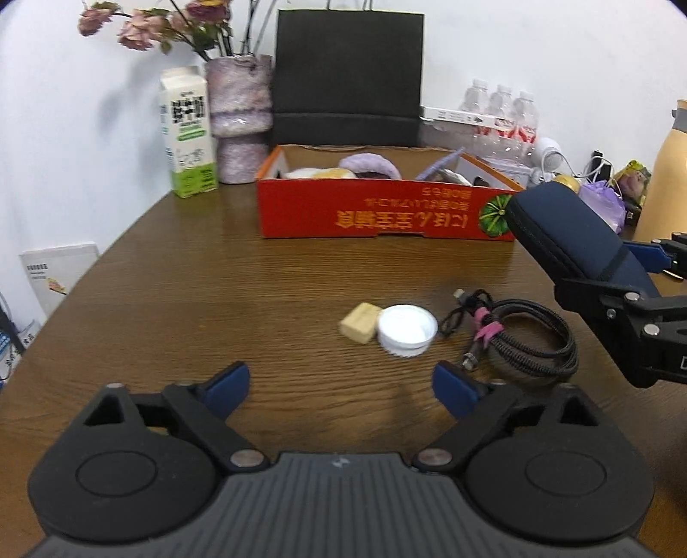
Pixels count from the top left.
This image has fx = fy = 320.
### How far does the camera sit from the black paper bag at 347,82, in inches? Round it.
18 in.

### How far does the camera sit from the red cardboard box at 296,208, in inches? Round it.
13 in.

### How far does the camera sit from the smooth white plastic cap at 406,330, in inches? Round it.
8 in.

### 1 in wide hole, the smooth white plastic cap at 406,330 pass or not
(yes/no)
No.

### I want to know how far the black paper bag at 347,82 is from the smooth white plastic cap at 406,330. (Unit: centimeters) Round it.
45 cm.

